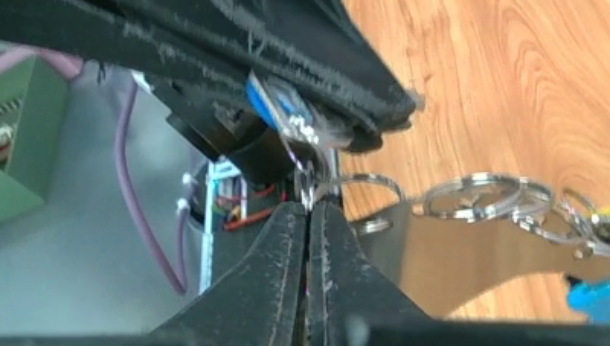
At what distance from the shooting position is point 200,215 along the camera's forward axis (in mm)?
585

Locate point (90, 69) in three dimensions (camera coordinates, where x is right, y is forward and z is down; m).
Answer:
(-0.275, 0.836, -0.134)

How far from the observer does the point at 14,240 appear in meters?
0.716

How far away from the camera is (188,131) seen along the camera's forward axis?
45.8 cm

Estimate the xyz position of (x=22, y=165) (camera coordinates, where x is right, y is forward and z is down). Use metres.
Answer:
(-0.304, 0.703, -0.009)

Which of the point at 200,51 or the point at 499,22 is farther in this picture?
the point at 499,22

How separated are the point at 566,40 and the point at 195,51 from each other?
415 mm

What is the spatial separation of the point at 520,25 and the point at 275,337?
0.493 meters

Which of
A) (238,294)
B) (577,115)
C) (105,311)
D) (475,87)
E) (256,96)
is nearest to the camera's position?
(238,294)

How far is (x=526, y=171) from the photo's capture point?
446mm

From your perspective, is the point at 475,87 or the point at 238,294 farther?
the point at 475,87

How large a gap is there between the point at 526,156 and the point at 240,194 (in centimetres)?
24.5

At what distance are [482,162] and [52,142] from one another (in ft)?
1.687

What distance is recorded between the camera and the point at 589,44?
0.473 m

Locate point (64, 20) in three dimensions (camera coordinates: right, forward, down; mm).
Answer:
(-51, 138, -33)

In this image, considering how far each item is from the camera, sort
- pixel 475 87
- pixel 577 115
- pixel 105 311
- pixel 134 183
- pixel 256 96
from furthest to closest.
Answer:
pixel 134 183 → pixel 105 311 → pixel 475 87 → pixel 577 115 → pixel 256 96

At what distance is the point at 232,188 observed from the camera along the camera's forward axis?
1.910 feet

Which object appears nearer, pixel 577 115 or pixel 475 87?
pixel 577 115

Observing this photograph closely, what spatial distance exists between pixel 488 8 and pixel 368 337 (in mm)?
551

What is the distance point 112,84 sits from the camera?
0.788 metres

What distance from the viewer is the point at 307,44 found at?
0.143m

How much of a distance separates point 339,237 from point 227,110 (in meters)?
0.336

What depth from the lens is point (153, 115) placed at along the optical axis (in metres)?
0.708
